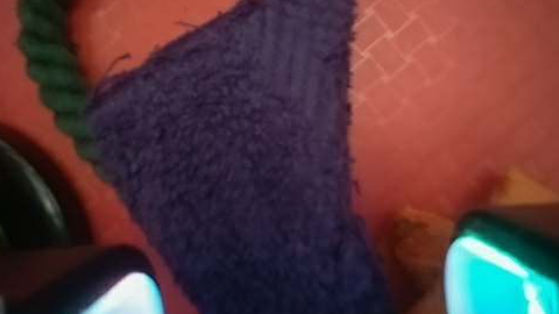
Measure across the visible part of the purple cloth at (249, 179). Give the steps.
True span ≈ 5.0 cm
Edge pixels: (120, 193), (349, 169)
Span in pixels = √((349 - 120)² + (193 - 169)²) = 230 px
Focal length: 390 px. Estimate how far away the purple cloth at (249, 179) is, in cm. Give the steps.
Distance from the camera = focal length · true span / span in pixels = 390 · 5.0 / 230 = 8.5 cm
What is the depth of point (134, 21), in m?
0.11
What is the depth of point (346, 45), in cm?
9.0
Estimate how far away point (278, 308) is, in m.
0.08
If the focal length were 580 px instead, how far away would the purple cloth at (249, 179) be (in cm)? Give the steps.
Distance from the camera = focal length · true span / span in pixels = 580 · 5.0 / 230 = 12.6 cm
